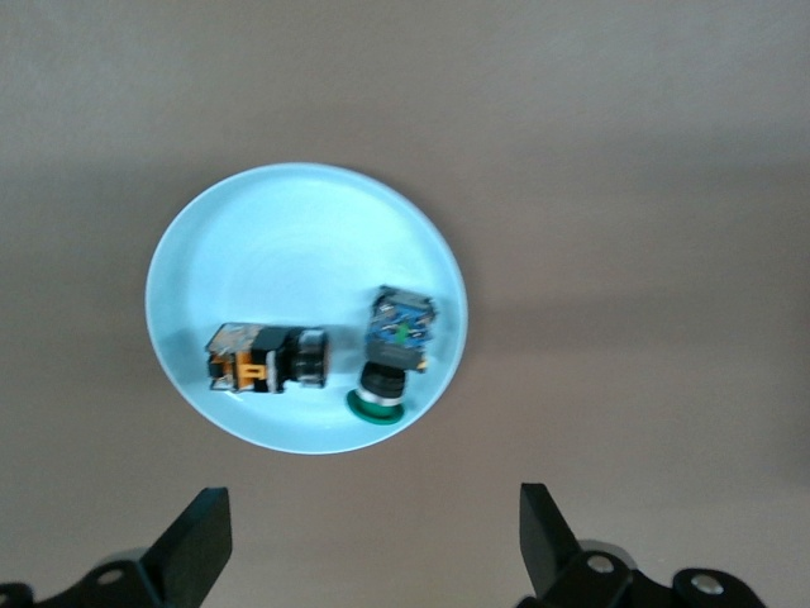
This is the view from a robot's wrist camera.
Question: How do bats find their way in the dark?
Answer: Many bats use echolocation, making calls and listening for the echoes.

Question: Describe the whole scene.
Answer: A light blue plate sits on a plain grey-brown surface with two small switch-like parts on its lower half. One part has a black body with orange pieces, and the other has a blue section and a green end. Two black gripper fingers reach in from the bottom corners.

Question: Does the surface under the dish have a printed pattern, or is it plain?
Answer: Plain, with soft shadows

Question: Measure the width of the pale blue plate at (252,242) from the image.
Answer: 186 mm

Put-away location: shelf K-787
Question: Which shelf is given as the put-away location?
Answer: Shelf K-787

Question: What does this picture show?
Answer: It shows a round light blue plate holding two small electrical parts that look like push-button switches, with dark gripper fingers at the bottom edge.

